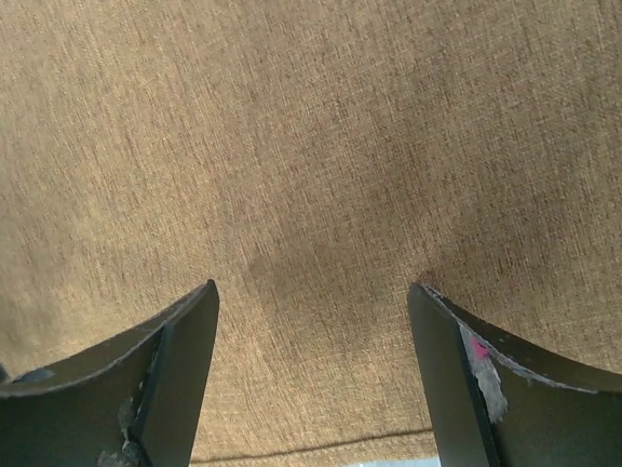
Query: Say the depth of the point at (x=260, y=432). [mm] Reply in plain English.
Result: 188 millimetres, roughly.
Query: What distance separates the point at (x=399, y=279) from the camera? [mm] Reply in plain English.
Result: Roughly 153 millimetres.
Query: Quick one: the point at (x=173, y=217) or the point at (x=548, y=109), which is farther out from the camera? Reply in plain English.
Result: I'd go with the point at (x=173, y=217).
